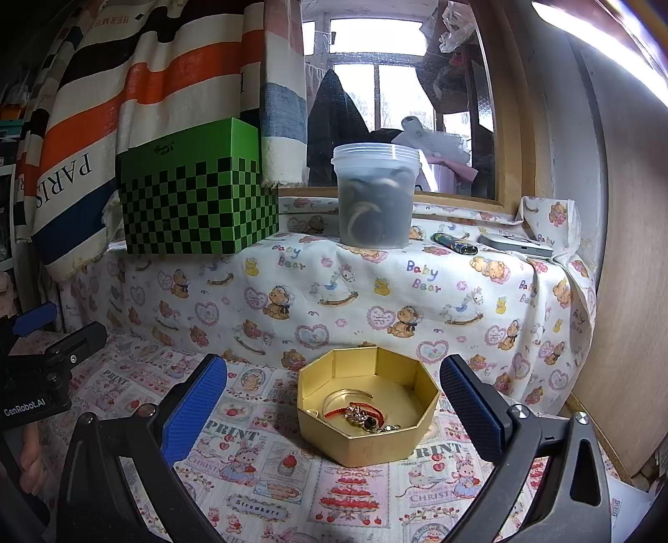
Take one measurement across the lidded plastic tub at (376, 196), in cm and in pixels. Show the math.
Real span ~ 7.8 cm
Edges: (337, 192), (414, 198)
Span in pixels = sqrt((414 - 337)**2 + (198 - 192)**2) = 77 px
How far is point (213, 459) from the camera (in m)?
0.152
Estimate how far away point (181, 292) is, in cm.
27.4
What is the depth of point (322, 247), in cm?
24.3
